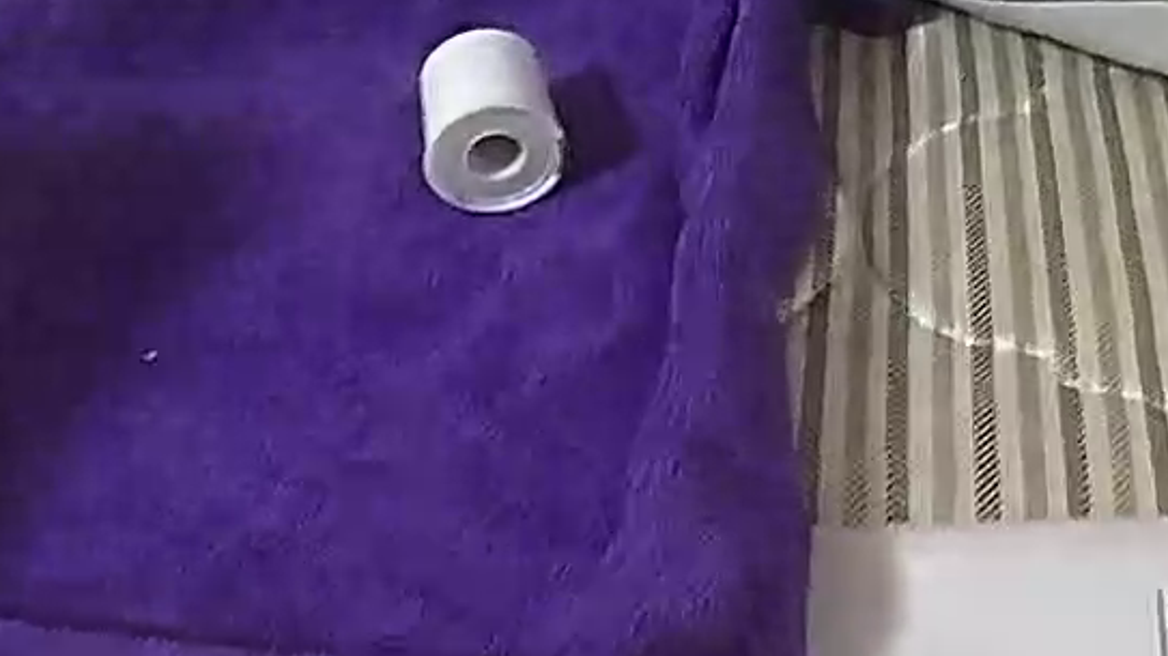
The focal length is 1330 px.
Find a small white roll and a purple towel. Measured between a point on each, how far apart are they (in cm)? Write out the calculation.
Small white roll: at (485, 87), depth ≈ 26.5 cm
Purple towel: at (222, 457), depth ≈ 25.5 cm
Difference in the image plane ≈ 9.3 cm
Depth difference = 26.5 − 25.5 = 1.0 cm
Distance = √(difference in the image plane² + depth difference²) = √(9.3² + 1.0²) = 9.4 cm
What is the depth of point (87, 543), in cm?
25.0
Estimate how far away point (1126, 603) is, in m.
0.20
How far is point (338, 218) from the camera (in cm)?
29.0
